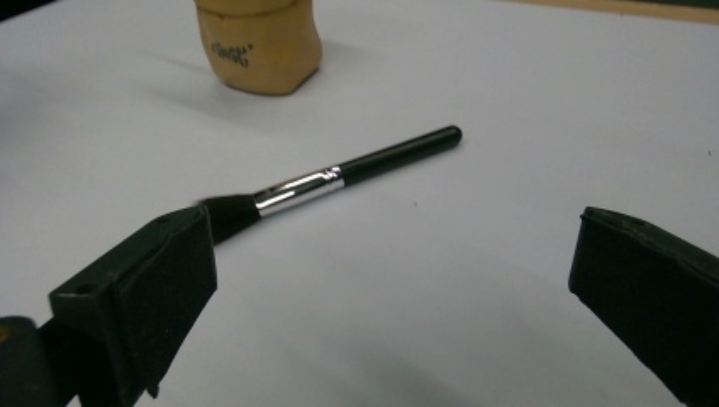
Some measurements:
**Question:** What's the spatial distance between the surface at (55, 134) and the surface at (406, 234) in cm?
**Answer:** Roughly 25.7 cm.

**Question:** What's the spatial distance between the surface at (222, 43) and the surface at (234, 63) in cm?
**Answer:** Roughly 1.4 cm.

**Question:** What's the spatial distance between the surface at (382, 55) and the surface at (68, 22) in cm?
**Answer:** Roughly 35.7 cm.

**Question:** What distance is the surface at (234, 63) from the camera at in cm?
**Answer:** Roughly 25.1 cm.

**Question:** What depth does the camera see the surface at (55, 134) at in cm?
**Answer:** Roughly 25.6 cm.

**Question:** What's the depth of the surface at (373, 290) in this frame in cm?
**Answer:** Roughly 15.6 cm.

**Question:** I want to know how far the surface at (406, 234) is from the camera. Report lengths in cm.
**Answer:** Roughly 17.4 cm.

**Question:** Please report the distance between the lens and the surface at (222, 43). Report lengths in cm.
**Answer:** Roughly 24.4 cm.

